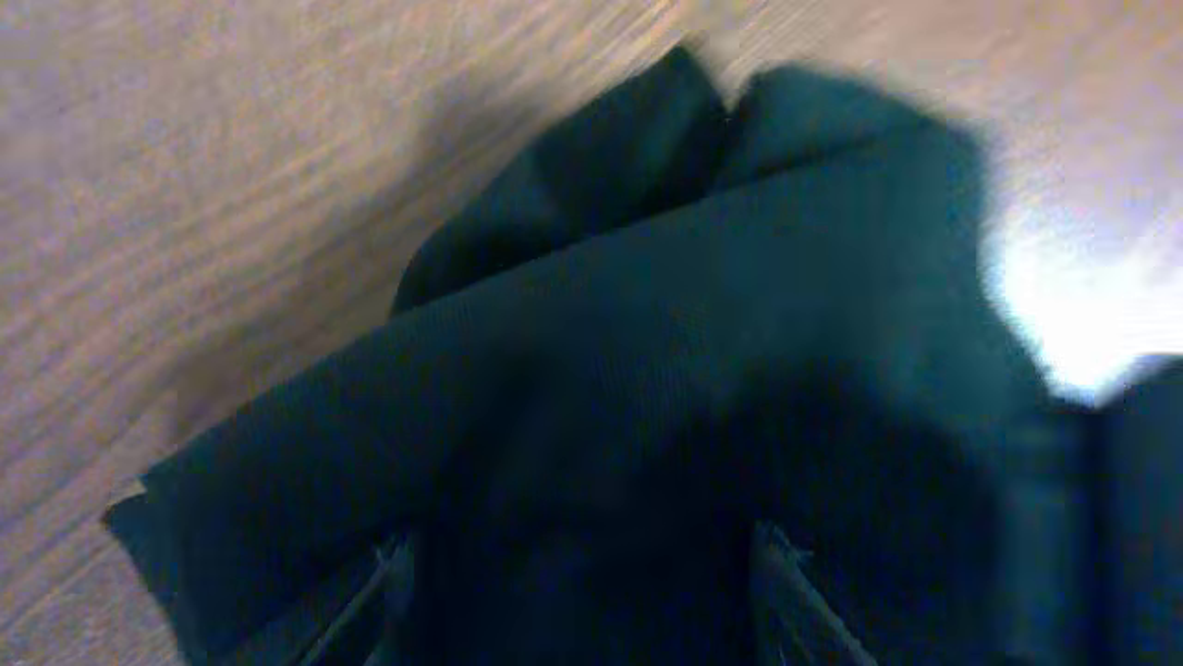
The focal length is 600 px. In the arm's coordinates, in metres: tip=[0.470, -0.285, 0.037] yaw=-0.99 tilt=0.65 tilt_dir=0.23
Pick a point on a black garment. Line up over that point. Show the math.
Black garment: at (703, 317)
Spot straight below the gripper: (540, 508)
Gap right in the image ≈ 0.028 m
Gap up in the image ≈ 0.040 m
Image right, in the arm's axes = (cos(yaw), sin(yaw)) = (cos(-0.99), sin(-0.99)) = (0.549, -0.836)
Image up, in the arm's axes = (-sin(yaw), cos(yaw)) = (0.836, 0.549)
Move = gap right × image right + gap up × image up = 0.028 × (0.549, -0.836) + 0.040 × (0.836, 0.549) = (0.049, -0.001) m
Target = tip + move = (0.470, -0.285) + (0.049, -0.001) = (0.519, -0.286) m
Length of the move = √(0.049² + (-0.001)²) = 0.049 m
Lined up before moving (within 0.02 m)? 0.049 ≥ 0.02, so no
